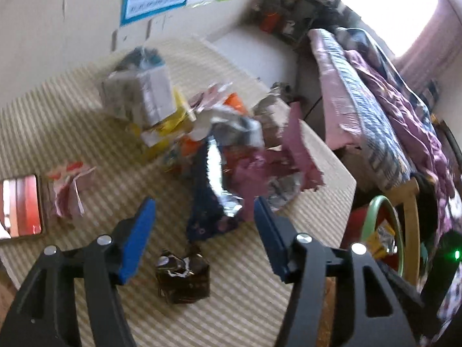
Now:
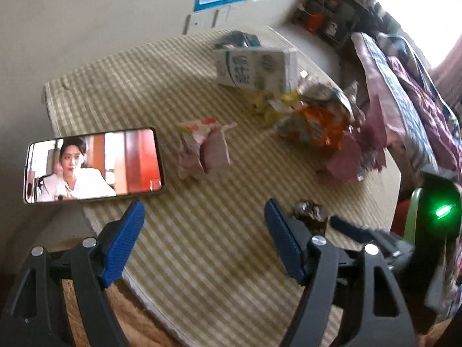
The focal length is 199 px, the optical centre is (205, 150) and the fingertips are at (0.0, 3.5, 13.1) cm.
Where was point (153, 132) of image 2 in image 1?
[36, 178]
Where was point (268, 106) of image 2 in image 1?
[142, 139]
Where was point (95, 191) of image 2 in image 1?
out of view
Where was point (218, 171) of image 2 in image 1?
[86, 215]
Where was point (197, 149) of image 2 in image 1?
[55, 199]
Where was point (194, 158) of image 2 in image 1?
[55, 207]
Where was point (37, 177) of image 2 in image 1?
out of view
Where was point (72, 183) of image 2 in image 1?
out of view
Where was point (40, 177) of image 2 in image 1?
out of view
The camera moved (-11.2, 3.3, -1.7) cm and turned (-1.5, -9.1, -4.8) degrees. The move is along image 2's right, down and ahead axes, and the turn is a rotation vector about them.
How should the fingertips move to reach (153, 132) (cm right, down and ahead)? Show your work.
Same point in image 1: (36, 178)
Lens distortion: too large to triangulate
Depth ≈ 21.2 cm
Right of the camera ≈ -5.8 cm
Down from the camera ≈ -2.0 cm
From the fingertips = (right, down, depth) - fingertips = (-5.8, -2.0, 21.2) - (0.0, 3.5, 13.1) = (-5.8, -5.5, 8.1) cm
Would the fingertips close on that exact spot? no
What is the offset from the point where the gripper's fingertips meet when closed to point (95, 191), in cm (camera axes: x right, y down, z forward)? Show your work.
Same point in image 1: out of view, so can't triangulate
Depth ≈ 16.7 cm
Right of the camera ≈ -10.6 cm
Down from the camera ≈ 3.9 cm
From the fingertips = (right, down, depth) - fingertips = (-10.6, 3.9, 16.7) - (0.0, 3.5, 13.1) = (-10.6, 0.4, 3.6) cm
Would the fingertips close on that exact spot? no
